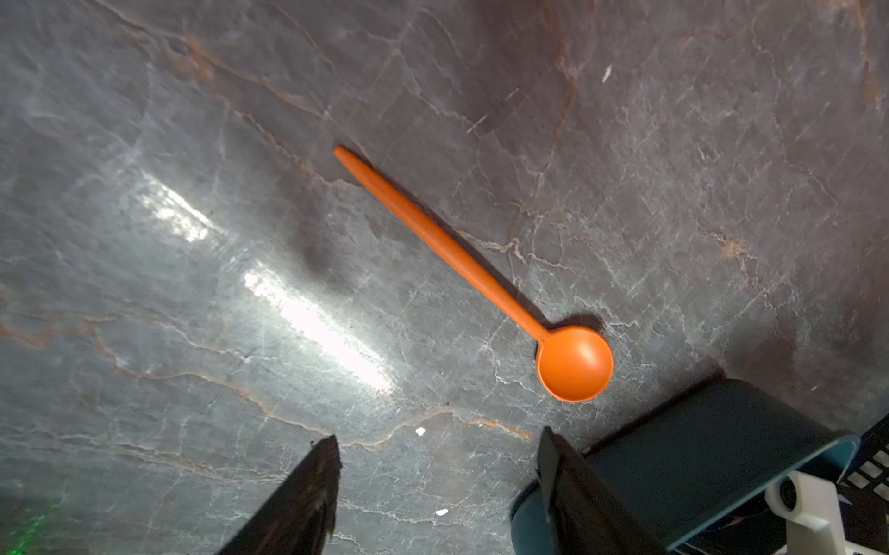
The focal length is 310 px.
Input: How far do the fingertips need to slide left or right to match up with the dark teal storage box @ x=722, y=456? Report lengths in mm. No need to be exact.
Output: right 177
Input: Measure the sideways offset of the whole spoon @ x=457, y=250 from the jaws. Report lengths in mm. No need to be exact.
Output: right 7
Input: Estimate the vertical offset, in the gripper's own frame, from the end-effector axis to the dark teal storage box @ x=722, y=456. Report lengths in mm. No need to be exact.
Output: down 96
Input: How far should the end effector advance along its axis to be level with the whole spoon @ x=457, y=250? Report lengths in mm. No need to be exact. Just the number.
Output: 59
Input: Relative to the claw's center line in the wrist camera, how far up or down is the whole spoon @ x=457, y=250? Report lengths in mm. No need to be exact.
Output: up 38
